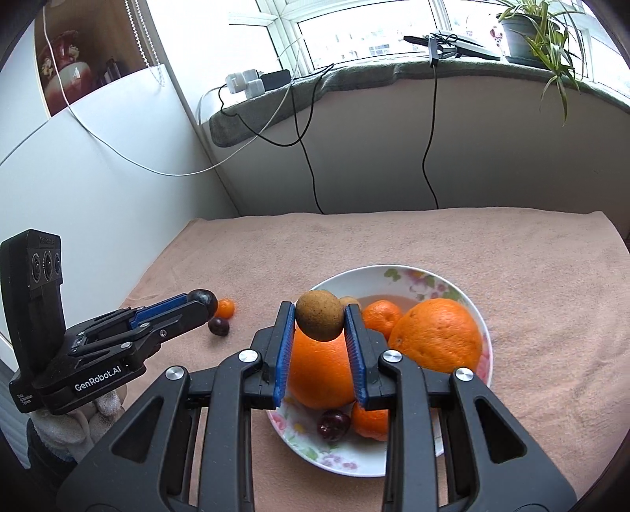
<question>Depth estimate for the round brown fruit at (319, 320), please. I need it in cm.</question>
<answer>11</answer>
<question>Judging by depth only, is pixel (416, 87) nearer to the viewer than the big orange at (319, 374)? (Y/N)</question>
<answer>N.</answer>
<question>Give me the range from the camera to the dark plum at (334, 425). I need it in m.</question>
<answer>0.12</answer>
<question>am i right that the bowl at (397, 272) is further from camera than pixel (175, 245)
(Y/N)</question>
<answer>N.</answer>
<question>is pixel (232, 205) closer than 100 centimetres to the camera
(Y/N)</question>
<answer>Y.</answer>
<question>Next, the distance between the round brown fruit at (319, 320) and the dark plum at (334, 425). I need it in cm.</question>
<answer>8</answer>
